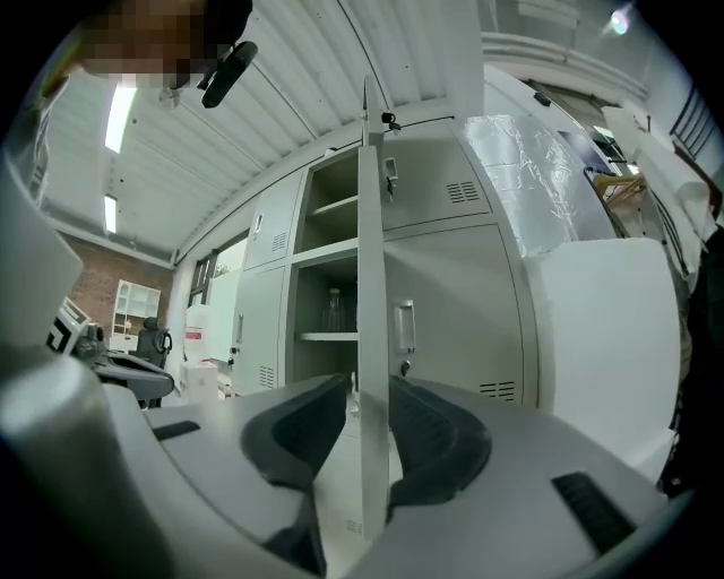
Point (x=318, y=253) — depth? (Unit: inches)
18.5
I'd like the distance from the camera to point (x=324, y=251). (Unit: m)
0.463
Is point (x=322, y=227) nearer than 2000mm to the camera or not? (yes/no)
yes
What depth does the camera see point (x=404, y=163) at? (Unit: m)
0.432
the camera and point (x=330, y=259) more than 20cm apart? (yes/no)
yes
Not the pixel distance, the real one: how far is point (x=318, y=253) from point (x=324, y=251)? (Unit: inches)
0.8
